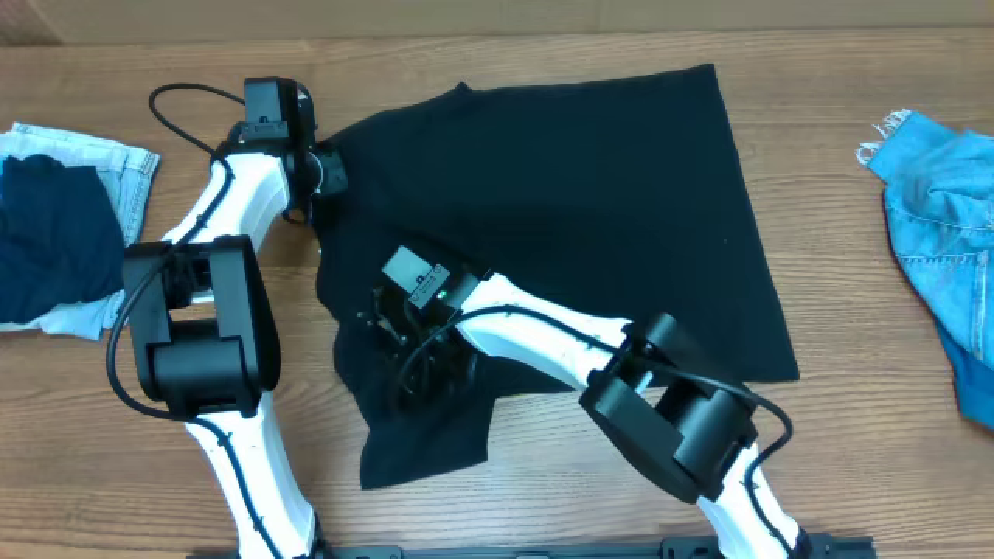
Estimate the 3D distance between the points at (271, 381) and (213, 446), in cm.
8.0
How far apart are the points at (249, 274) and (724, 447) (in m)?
0.371
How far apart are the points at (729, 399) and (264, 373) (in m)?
0.348
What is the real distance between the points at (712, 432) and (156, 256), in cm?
42.6
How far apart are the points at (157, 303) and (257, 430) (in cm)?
13.0
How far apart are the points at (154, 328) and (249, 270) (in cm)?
8.3
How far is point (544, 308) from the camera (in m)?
0.589
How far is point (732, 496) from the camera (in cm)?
55.2
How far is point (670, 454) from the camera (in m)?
0.498
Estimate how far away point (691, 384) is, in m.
0.532
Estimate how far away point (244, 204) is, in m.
0.602
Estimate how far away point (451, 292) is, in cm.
66.9
